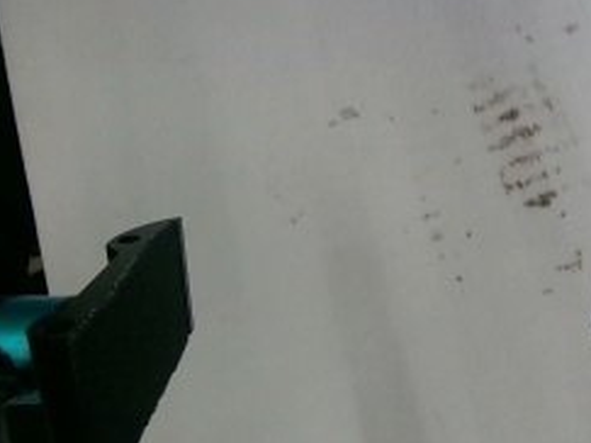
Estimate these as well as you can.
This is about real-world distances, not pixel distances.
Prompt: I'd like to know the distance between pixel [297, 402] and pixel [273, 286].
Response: 0.054 metres

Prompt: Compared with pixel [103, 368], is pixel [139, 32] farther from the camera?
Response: yes

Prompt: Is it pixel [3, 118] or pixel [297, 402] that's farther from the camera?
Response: pixel [3, 118]

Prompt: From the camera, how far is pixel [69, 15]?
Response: 0.290 metres

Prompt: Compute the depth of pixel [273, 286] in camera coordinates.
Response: 0.253 metres

